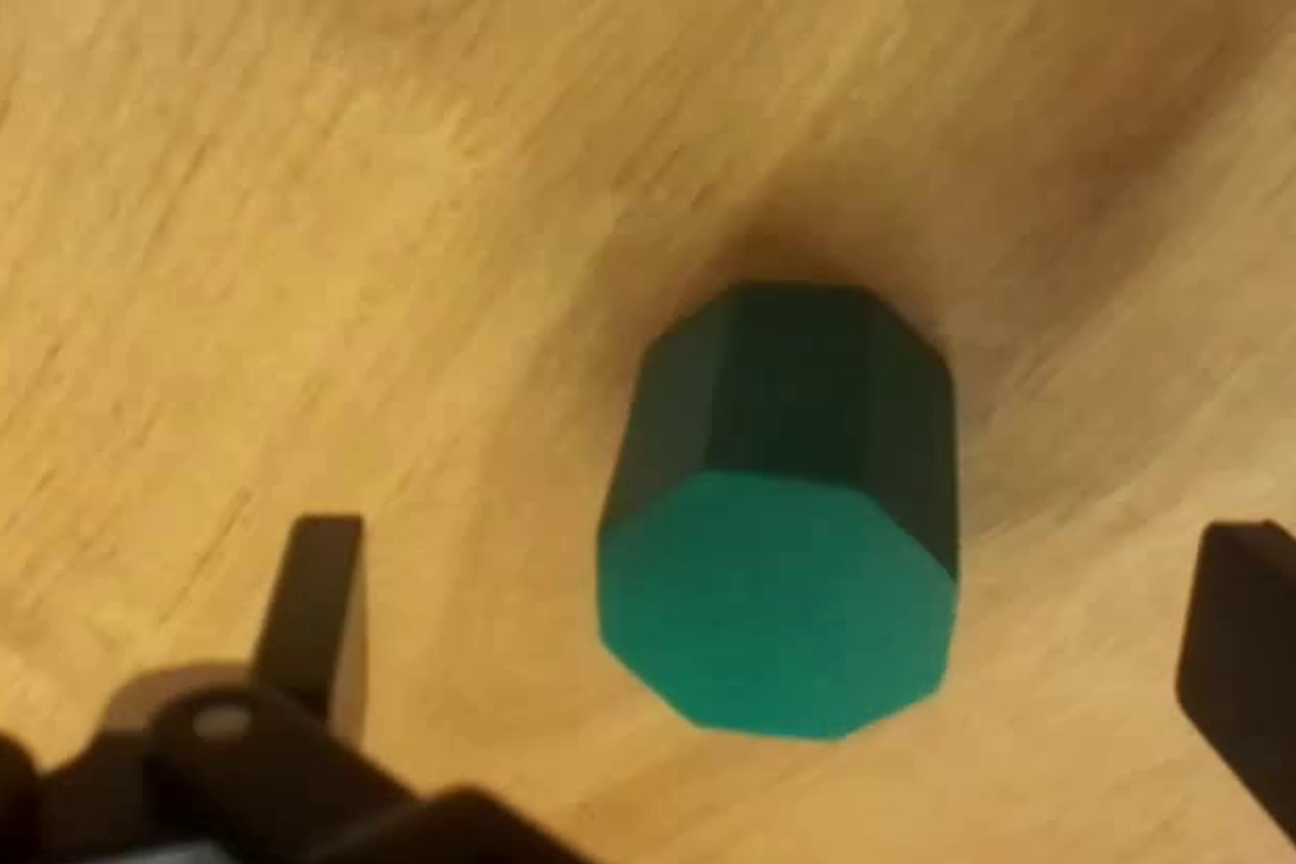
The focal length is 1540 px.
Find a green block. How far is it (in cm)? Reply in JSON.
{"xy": [779, 528], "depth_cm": 15.3}
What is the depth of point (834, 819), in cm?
23.2
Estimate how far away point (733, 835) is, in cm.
23.9
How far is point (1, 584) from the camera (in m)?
0.241
